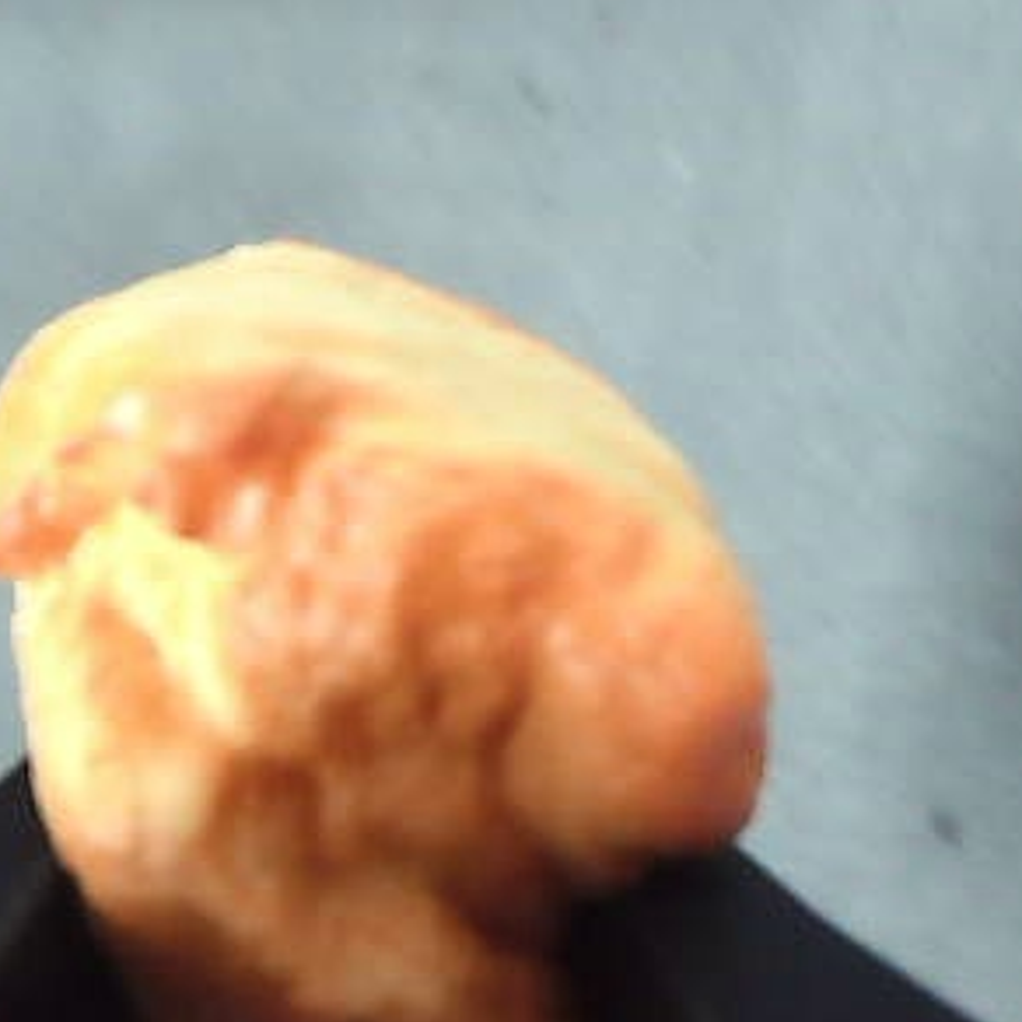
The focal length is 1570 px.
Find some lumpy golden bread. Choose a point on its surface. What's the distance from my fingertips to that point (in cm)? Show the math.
Where the fingertips would meet: pixel (331, 731), depth ~ 12.3 cm
Lumpy golden bread: pixel (362, 694), depth ~ 7.9 cm
Ahead = object depth - fingertip depth = 7.9 - 12.3 = -4.4 cm
Right of the fingertips ~ 0.1 cm
Down from the fingertips ~ -1.3 cm
Distance = sqrt(ahead**2 + right**2 + down**2) = sqrt((-4.4)**2 + 0.1**2 + (-1.3)**2) = 4.6 cm
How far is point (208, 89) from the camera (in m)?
0.38
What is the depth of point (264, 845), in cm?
7.9
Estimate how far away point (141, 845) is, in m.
0.08
